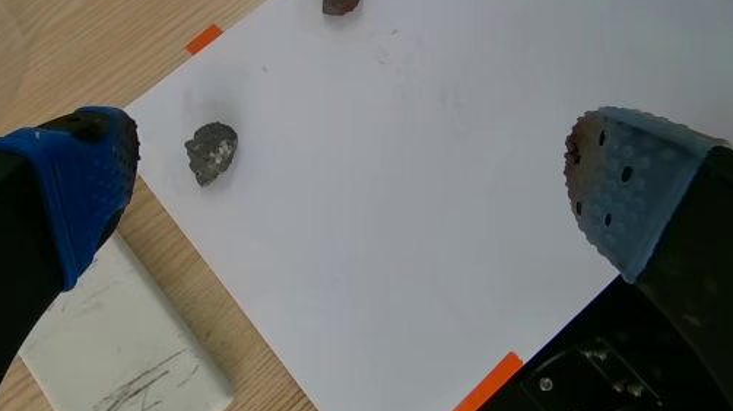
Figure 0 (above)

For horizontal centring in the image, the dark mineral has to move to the right.
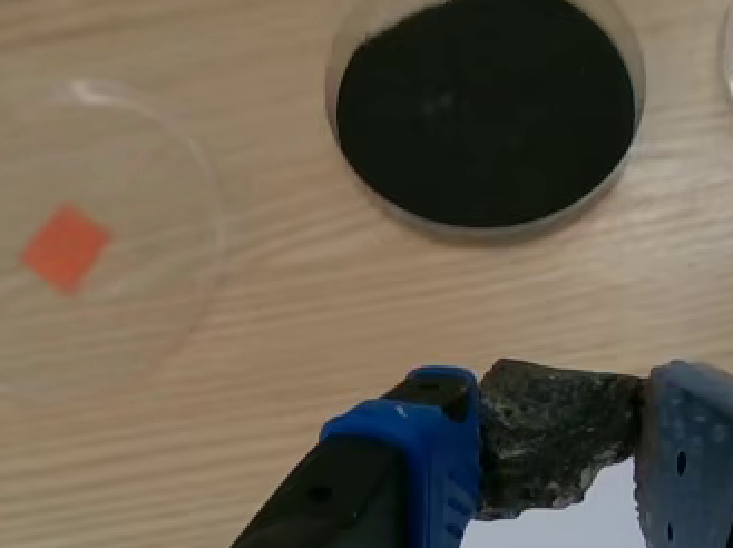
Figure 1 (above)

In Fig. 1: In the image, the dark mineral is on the right.
